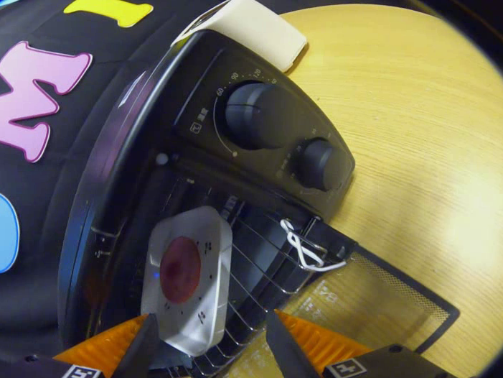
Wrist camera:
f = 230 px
Prompt: Which one is closer to the lens, the surface at (x=37, y=332) or the surface at (x=295, y=131), in this image?
Response: It looks like the surface at (x=295, y=131) is nearer.

Prompt: Which one is closer to the lens, the surface at (x=290, y=114) or the surface at (x=131, y=65), in this image?
Response: It looks like the surface at (x=290, y=114) is nearer.

Prompt: Which one is closer to the lens, the surface at (x=385, y=145) or the surface at (x=233, y=139), in this image?
Response: It looks like the surface at (x=233, y=139) is nearer.

